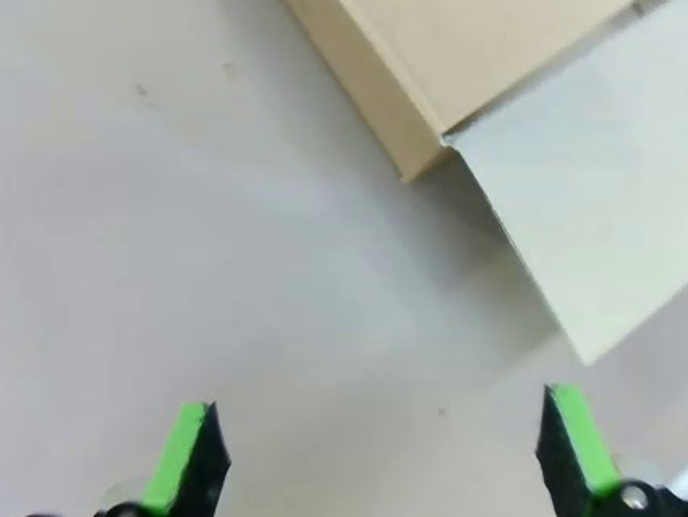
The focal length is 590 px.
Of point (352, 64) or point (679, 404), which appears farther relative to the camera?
point (679, 404)

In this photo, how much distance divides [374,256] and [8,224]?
0.234 m

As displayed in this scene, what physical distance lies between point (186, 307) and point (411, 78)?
0.620ft

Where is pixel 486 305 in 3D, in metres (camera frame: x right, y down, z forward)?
(0.089, 0.030, 0.360)

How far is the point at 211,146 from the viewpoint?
34.7 centimetres

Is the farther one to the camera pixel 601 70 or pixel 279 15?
pixel 279 15

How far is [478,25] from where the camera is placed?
9.37 inches

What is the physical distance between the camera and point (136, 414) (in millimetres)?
337

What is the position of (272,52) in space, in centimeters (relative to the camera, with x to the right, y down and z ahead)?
(-4.5, -12.9, 35.2)

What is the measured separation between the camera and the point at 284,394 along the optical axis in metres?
0.346

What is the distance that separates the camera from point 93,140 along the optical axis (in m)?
0.341

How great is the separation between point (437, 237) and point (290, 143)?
0.107 metres

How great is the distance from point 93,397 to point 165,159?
6.07 inches

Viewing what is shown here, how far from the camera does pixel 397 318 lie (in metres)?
0.354

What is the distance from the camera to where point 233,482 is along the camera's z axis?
34.1cm

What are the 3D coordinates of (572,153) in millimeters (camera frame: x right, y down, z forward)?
(112, -51, 269)

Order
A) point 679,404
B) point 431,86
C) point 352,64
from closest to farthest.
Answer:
point 431,86 < point 352,64 < point 679,404

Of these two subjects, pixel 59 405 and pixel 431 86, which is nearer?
pixel 431 86

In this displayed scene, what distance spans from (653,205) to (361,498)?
0.794 feet

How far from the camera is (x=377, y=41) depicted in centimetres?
25.0

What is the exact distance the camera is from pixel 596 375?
36.6 centimetres

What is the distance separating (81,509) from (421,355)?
0.240 m

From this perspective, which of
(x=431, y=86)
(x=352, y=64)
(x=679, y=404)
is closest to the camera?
(x=431, y=86)
